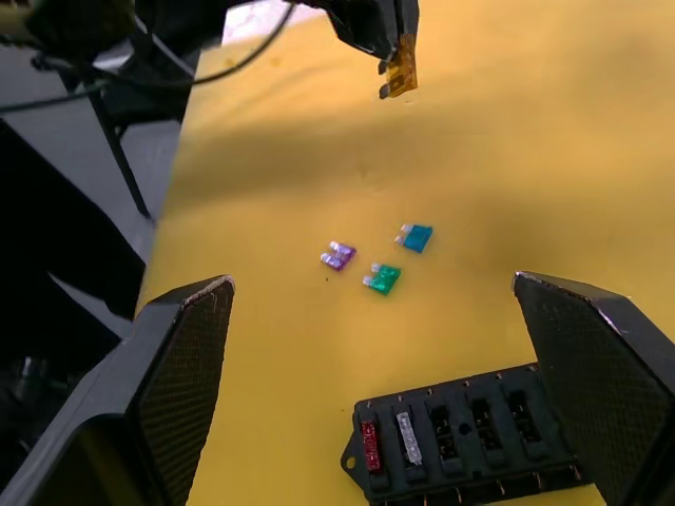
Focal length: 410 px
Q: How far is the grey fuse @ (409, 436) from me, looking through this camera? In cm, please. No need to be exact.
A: 16 cm.
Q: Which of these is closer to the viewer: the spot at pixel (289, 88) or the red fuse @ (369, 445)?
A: The red fuse @ (369, 445).
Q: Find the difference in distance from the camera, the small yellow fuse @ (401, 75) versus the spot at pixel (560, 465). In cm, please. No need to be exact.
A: 3 cm.
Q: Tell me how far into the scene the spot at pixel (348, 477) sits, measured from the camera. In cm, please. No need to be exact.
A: 19 cm.
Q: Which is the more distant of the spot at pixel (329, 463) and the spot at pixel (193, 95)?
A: The spot at pixel (193, 95).
